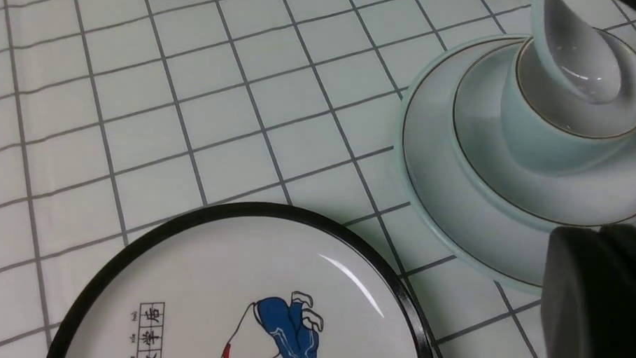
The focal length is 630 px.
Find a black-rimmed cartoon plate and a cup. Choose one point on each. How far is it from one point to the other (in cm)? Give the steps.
Black-rimmed cartoon plate: pixel (249, 281), depth ≈ 34.5 cm
Cup: pixel (563, 132), depth ≈ 31.4 cm
Gap across the image ≈ 18.1 cm
Depth gap = 34.5 − 31.4 = 3.1 cm
Distance = √(gap across the image² + depth gap²) = √(18.1² + 3.1²) = 18.4 cm
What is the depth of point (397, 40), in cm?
45.5
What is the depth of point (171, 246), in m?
0.345
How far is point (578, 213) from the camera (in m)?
0.369
